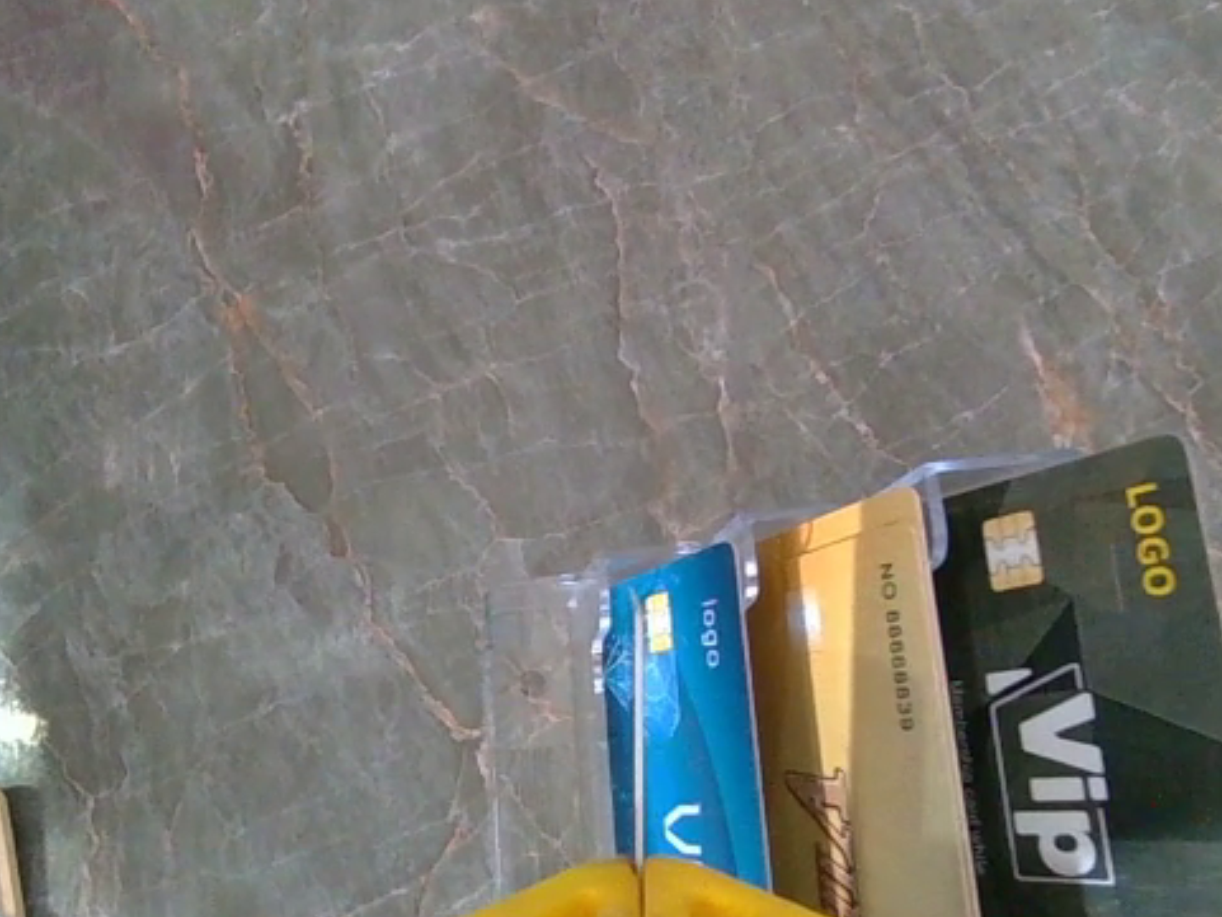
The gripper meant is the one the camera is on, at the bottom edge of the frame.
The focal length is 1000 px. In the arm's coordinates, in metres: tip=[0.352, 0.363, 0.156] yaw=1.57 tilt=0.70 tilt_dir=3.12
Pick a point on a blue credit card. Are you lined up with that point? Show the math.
Blue credit card: at (684, 722)
Going straight down, the gripper lands at: (641, 847)
Offset right in the image ~ 0.008 m
Offset up in the image ~ 0.022 m
Image right, in the arm's axes = (cos(yaw), sin(yaw)) = (cos(1.57), sin(1.57)) = (0.001, 1.000)
Image up, in the arm's axes = (-sin(yaw), cos(yaw)) = (-1.000, 0.001)
Move = offset right * image right + offset up * image up = 0.008 * (0.001, 1.000) + 0.022 * (-1.000, 0.001) = (-0.022, 0.008) m
Goal = tip + move = (0.352, 0.363) + (-0.022, 0.008) = (0.330, 0.371) m
Length of the move = sqrt((-0.022)**2 + 0.008**2) = 0.023 m
Lined up (within 0.02 m)? 0.023 >= 0.02, so no
